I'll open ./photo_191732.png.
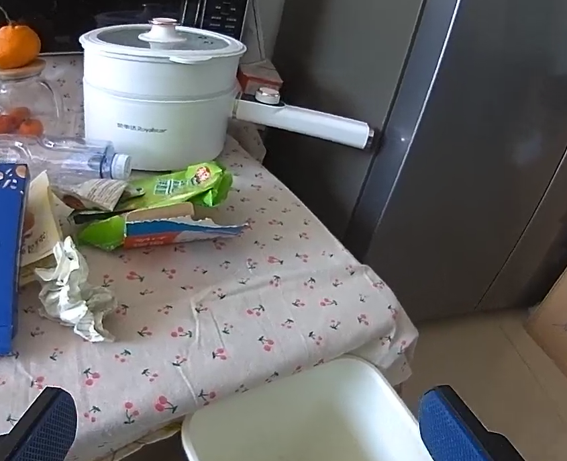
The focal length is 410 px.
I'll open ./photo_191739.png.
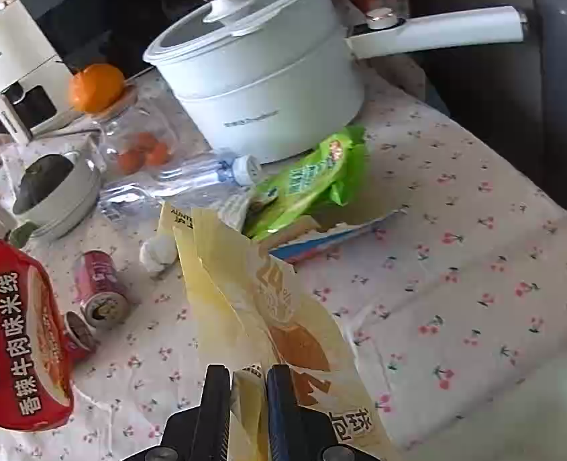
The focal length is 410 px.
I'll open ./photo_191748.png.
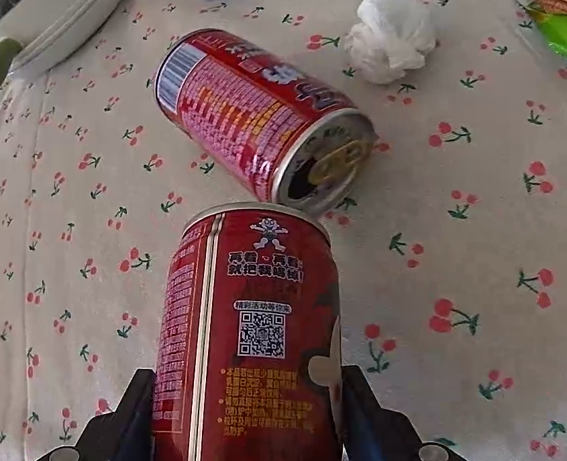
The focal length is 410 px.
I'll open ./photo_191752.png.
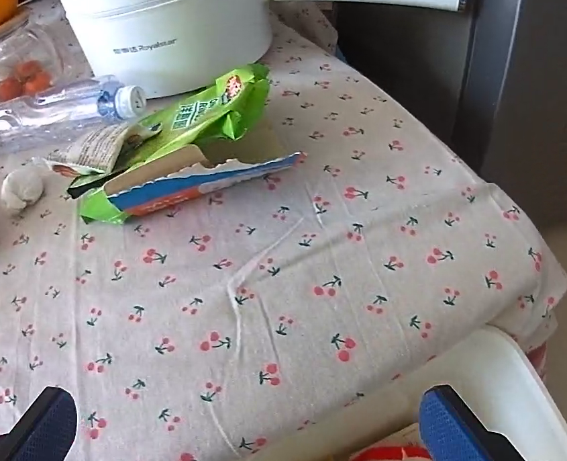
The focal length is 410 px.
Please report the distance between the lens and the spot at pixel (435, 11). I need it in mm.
It's 458 millimeters away.

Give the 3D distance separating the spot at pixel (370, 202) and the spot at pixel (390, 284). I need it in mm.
Somewhere around 71 millimeters.

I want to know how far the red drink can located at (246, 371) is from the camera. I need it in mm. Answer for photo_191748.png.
Looks like 88 millimeters.

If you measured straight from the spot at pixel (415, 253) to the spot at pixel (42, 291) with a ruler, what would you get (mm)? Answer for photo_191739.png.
Approximately 279 millimeters.

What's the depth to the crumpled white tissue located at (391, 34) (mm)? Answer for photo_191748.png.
I'd estimate 157 millimeters.

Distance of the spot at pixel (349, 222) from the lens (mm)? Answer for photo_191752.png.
It's about 275 millimeters away.

